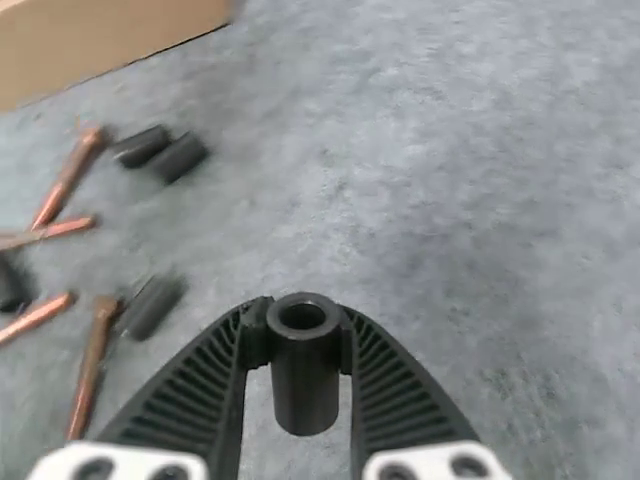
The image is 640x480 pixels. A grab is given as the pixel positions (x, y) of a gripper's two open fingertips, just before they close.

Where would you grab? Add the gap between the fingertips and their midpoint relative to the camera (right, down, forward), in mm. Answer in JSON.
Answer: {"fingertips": [[113, 350], [194, 274]], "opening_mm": 58, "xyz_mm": [-95, 39, 247]}

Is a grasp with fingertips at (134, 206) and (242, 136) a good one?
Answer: Yes

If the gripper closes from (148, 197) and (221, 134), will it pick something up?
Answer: Yes

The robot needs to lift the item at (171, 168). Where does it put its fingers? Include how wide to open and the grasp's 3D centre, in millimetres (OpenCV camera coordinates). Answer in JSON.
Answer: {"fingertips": [[152, 192], [215, 136]], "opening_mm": 51, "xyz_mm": [-89, -46, 276]}

